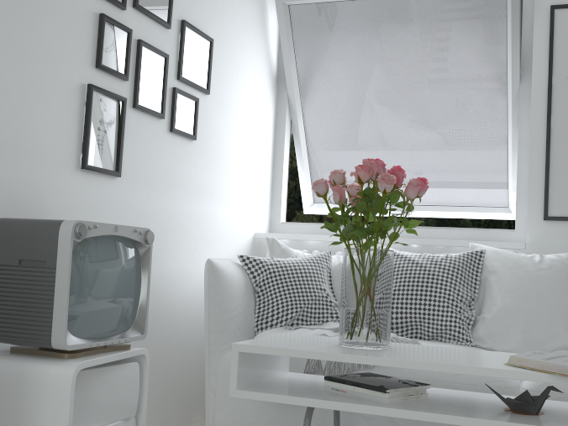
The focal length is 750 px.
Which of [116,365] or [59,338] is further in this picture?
[116,365]

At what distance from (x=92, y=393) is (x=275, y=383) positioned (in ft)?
1.93

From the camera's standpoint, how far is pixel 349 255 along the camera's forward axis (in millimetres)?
2329

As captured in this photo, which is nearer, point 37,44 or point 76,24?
point 37,44

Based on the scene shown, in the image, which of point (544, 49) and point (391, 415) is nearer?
point (391, 415)

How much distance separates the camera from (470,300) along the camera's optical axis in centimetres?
327

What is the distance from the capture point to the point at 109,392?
2.18 meters

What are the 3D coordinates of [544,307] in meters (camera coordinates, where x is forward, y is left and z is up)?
(3.07, -1.08, -0.39)

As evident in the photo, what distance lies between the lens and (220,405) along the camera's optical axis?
3.01 metres

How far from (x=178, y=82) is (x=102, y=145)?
25.8 inches

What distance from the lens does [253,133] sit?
405 cm

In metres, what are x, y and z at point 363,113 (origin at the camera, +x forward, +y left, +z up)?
(4.26, -0.45, 0.57)

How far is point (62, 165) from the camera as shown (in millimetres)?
2550

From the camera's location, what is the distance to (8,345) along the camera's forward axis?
2215 millimetres

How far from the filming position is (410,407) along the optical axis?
82.7 inches

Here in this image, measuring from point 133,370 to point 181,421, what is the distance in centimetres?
120

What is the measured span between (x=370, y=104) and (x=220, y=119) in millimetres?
984

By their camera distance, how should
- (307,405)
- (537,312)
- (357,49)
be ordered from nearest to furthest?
(307,405) < (537,312) < (357,49)

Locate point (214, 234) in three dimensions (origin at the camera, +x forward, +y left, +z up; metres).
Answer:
(3.64, 0.34, -0.10)

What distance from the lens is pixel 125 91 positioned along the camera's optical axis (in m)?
2.89

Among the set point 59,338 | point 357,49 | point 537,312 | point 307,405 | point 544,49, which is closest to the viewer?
point 59,338

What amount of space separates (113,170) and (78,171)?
19 centimetres

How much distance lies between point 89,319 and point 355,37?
254 centimetres
